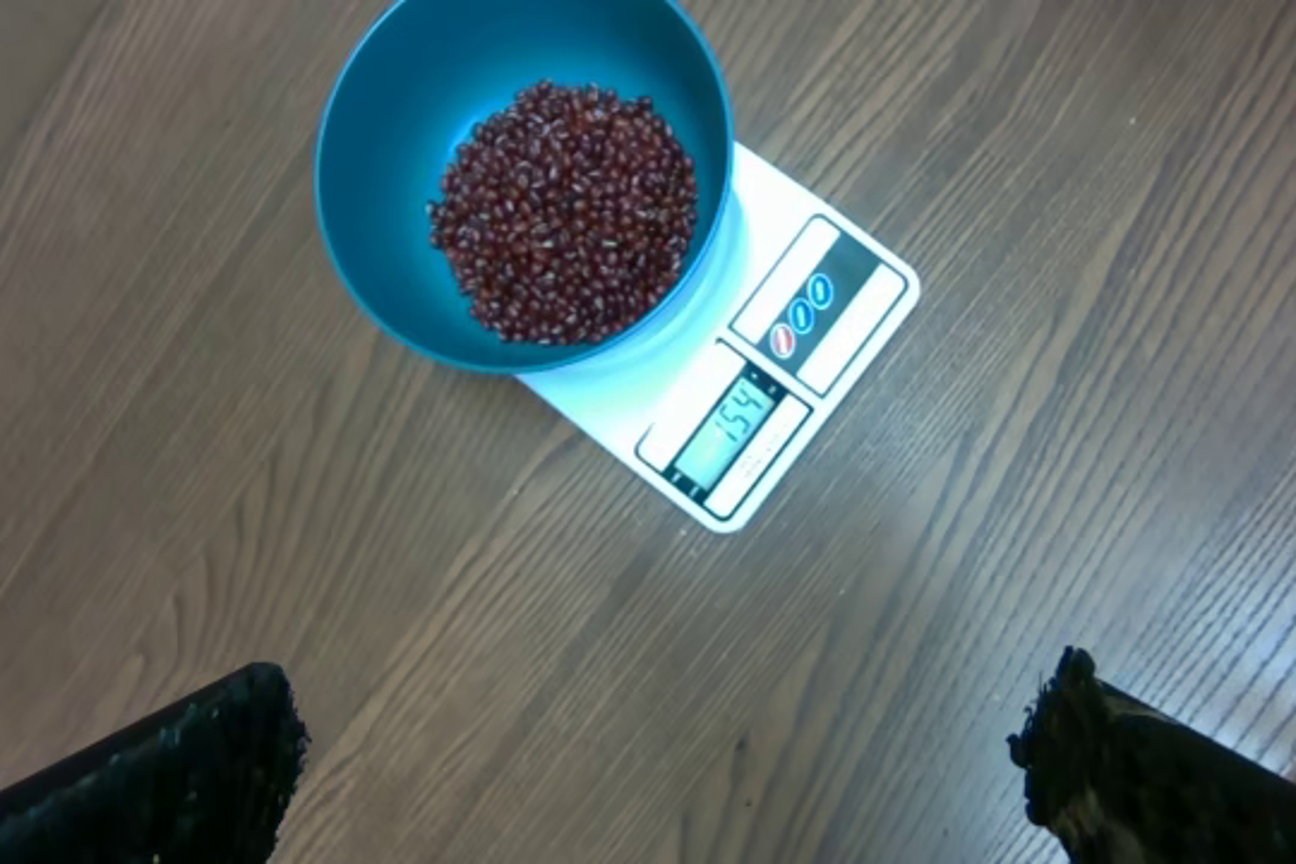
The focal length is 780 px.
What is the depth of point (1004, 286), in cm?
36.5
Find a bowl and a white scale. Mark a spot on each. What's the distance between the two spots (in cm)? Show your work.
Bowl: at (445, 61), depth ≈ 33.5 cm
White scale: at (706, 399), depth ≈ 36.4 cm
Difference across the image ≈ 18.5 cm
Depth difference = 36.4 - 33.5 = 2.9 cm
Straight-line distance = √(difference across the image² + depth difference²) = √(18.5² + 2.9²) = 18.7 cm
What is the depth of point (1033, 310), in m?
0.36
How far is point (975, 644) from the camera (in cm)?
35.6
